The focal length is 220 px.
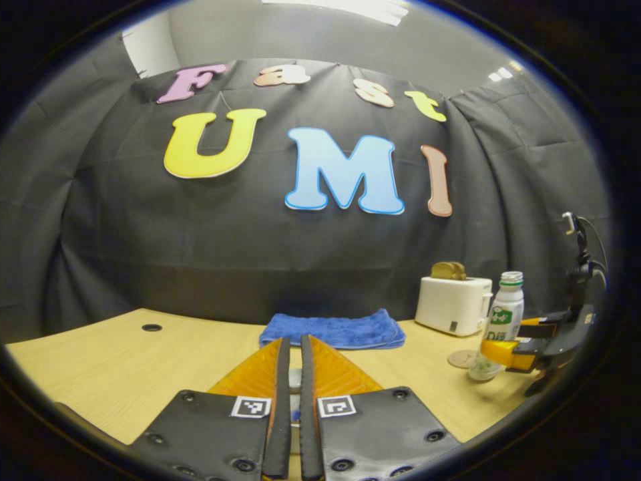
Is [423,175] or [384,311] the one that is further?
[423,175]

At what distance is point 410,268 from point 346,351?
1.205ft

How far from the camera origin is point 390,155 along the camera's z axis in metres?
0.67

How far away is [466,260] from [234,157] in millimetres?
927

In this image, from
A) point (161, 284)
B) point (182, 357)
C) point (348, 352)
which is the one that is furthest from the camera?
point (161, 284)

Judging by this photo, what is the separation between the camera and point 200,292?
21.64 inches

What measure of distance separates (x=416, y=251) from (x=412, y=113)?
0.69 metres

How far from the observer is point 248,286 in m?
0.57

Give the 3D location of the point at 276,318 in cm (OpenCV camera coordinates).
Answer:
(-12.0, 25.6, 56.9)

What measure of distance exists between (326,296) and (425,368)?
14.43 inches

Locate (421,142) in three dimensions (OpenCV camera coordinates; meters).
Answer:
(0.425, -0.441, 0.711)

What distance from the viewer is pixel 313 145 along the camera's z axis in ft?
2.06

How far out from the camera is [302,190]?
607 millimetres

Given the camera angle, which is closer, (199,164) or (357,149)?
(199,164)

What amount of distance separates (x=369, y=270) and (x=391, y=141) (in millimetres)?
531

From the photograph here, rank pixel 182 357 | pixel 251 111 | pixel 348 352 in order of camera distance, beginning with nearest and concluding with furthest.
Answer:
pixel 182 357
pixel 348 352
pixel 251 111

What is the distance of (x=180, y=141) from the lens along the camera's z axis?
55.3 centimetres

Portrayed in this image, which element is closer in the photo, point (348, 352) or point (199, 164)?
point (348, 352)

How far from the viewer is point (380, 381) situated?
294mm

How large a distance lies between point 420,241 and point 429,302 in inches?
8.92

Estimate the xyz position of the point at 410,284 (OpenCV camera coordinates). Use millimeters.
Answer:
(304, 162, 651)

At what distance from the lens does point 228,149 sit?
0.58m

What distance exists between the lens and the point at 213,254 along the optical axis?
55.3cm
